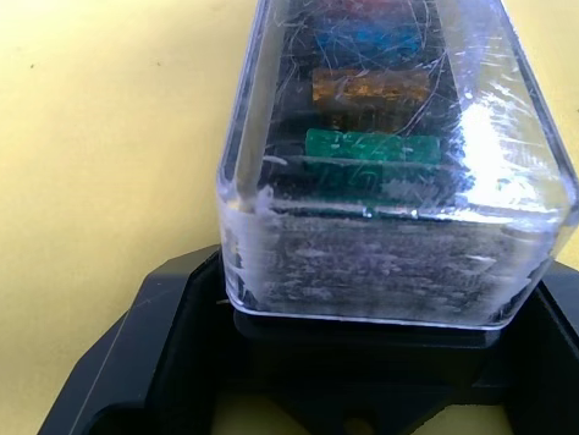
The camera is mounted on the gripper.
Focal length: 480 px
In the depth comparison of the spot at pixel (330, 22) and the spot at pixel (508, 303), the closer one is the spot at pixel (508, 303).
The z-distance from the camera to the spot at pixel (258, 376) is 7 centimetres.
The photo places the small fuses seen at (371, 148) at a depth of 6 centimetres.
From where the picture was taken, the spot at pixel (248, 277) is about 6 centimetres away.
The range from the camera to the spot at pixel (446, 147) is 6 centimetres.
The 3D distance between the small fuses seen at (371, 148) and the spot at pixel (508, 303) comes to 3 centimetres.
